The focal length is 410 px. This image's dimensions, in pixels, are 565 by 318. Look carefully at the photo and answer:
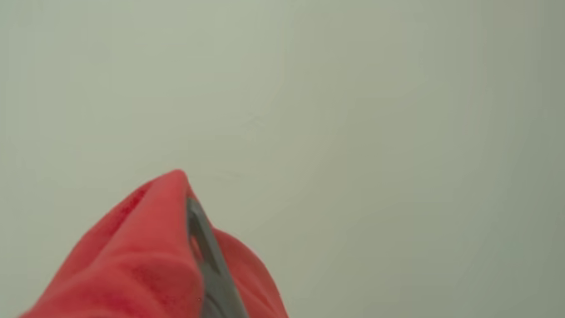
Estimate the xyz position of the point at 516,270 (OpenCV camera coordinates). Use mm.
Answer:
(440, 215, 866)

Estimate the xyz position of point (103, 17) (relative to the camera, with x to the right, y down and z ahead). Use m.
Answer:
(-0.279, -0.225, 0.620)

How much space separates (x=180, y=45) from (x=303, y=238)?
1.236ft

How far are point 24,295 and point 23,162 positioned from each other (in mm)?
195

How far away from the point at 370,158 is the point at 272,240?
9.26 inches

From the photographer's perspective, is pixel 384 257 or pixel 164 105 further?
pixel 384 257

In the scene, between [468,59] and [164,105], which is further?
[468,59]

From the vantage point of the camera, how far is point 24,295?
505 millimetres

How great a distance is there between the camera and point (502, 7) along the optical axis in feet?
3.13

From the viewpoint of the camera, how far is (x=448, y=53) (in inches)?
34.59

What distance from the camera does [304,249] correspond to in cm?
69.4

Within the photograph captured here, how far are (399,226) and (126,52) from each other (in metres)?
0.55

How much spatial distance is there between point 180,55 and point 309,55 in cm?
22.8

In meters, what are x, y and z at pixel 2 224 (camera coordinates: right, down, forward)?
(-0.399, 0.090, 0.511)

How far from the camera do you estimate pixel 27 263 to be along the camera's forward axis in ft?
1.69

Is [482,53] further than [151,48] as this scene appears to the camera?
Yes

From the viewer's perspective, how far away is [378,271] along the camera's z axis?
74.2 centimetres

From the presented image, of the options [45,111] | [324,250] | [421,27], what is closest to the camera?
[45,111]

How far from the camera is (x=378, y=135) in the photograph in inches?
31.09

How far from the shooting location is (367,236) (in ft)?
2.45

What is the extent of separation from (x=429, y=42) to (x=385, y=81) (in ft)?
0.42

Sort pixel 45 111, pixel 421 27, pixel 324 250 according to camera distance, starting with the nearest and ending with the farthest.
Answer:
1. pixel 45 111
2. pixel 324 250
3. pixel 421 27

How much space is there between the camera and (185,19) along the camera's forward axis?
0.68 metres
